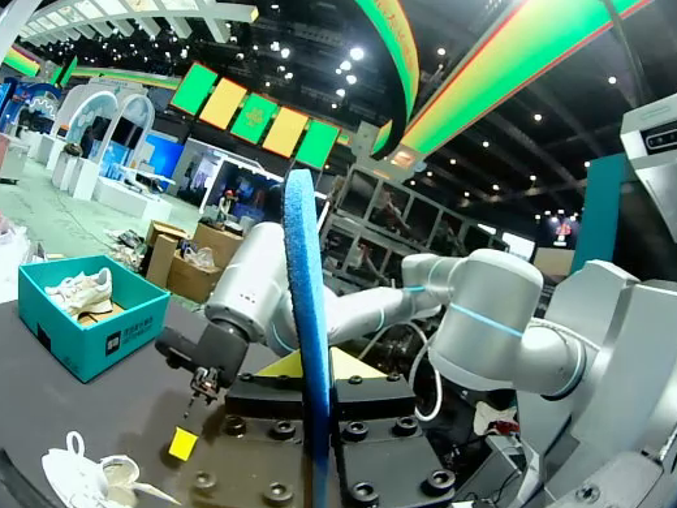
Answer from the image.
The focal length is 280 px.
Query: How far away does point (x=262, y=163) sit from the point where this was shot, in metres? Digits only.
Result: 6.70
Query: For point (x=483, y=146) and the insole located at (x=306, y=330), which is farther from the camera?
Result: point (x=483, y=146)
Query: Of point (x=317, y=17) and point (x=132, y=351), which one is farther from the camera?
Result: point (x=317, y=17)
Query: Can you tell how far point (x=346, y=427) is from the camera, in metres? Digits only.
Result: 0.07
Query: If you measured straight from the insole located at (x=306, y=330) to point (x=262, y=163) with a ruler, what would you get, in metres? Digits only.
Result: 7.29
